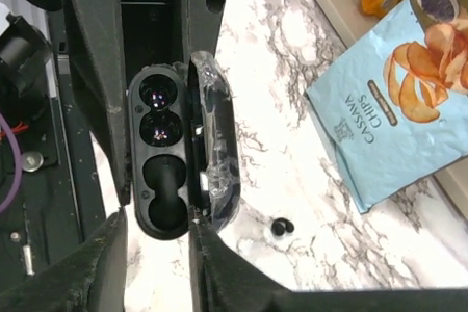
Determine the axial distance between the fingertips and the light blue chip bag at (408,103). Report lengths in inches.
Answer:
Roughly 10.1 inches.
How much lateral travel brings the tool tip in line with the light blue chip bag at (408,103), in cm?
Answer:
From here, 26.5 centimetres right.
